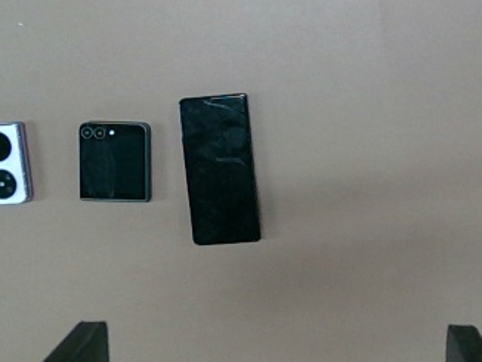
1. Left or right of the claw is the black phone near (216,126)? Tell me briefly.
Left, judging by the image.
2. After going 0.2 m forward, am I still short of the black phone near (216,126)?
yes
